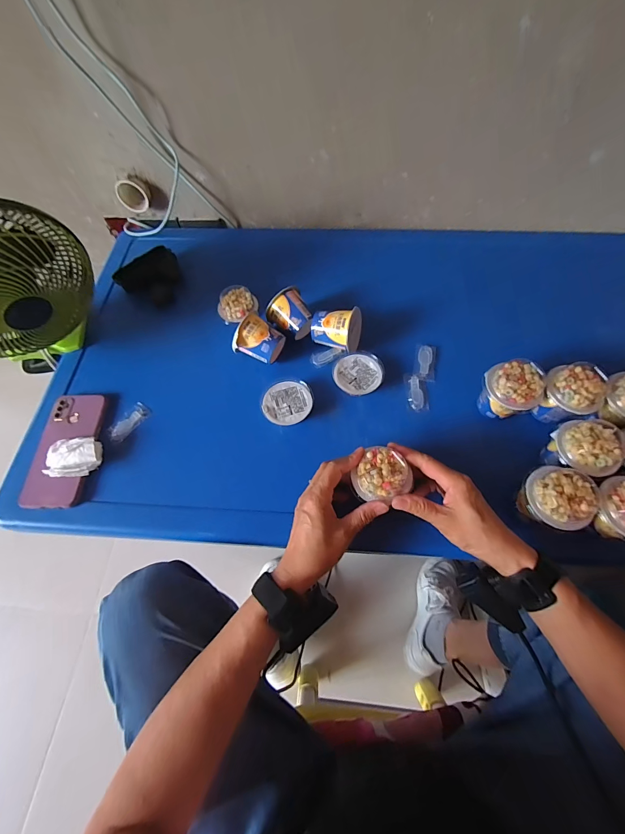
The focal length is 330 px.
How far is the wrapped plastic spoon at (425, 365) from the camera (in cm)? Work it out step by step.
Opposite edges: (427, 344), (423, 381)
Physical size parallel to the image plane ≈ 5.6 cm
Apparent size = sqrt((427 - 423)^2 + (381 - 344)^2) = 37 px
Depth = focal length * physical size / apparent size = 330 * 5.6 / 37 = 49.9 cm
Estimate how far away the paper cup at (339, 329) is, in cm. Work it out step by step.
Opposite edges: (310, 329), (361, 329)
Physical size parallel to the image plane ≈ 7.9 cm
Apparent size = 361 - 310 = 51 px
Depth = focal length * physical size / apparent size = 330 * 7.9 / 51 = 51.1 cm
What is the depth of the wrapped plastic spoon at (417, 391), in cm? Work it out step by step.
Opposite edges: (413, 374), (419, 412)
Physical size parallel to the image plane ≈ 5.7 cm
Apparent size = sqrt((419 - 413)^2 + (412 - 374)^2) = 38 px
Depth = focal length * physical size / apparent size = 330 * 5.7 / 38 = 49.5 cm
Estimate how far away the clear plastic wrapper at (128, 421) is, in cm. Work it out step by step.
Opposite edges: (110, 441), (147, 407)
Physical size parallel to the image plane ≈ 7.3 cm
Apparent size = sqrt((147 - 110)^2 + (441 - 407)^2) = 50 px
Depth = focal length * physical size / apparent size = 330 * 7.3 / 50 = 48.2 cm
